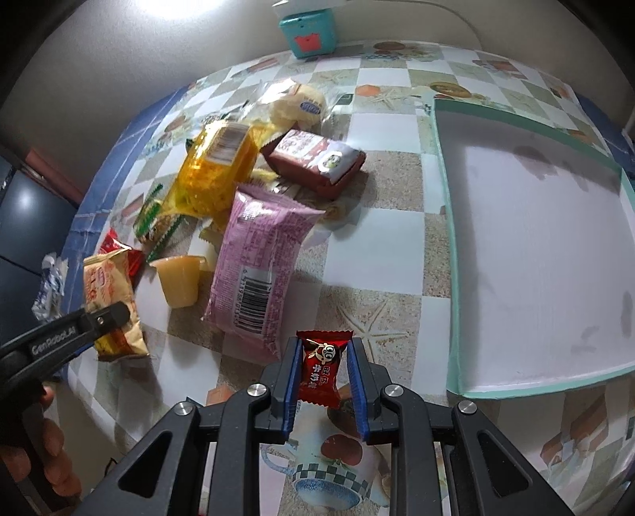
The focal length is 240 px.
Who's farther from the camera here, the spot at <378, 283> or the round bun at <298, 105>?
the round bun at <298, 105>

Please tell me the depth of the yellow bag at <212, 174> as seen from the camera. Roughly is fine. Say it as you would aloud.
fifteen centimetres

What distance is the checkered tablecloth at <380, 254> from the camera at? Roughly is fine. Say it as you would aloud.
sixteen centimetres

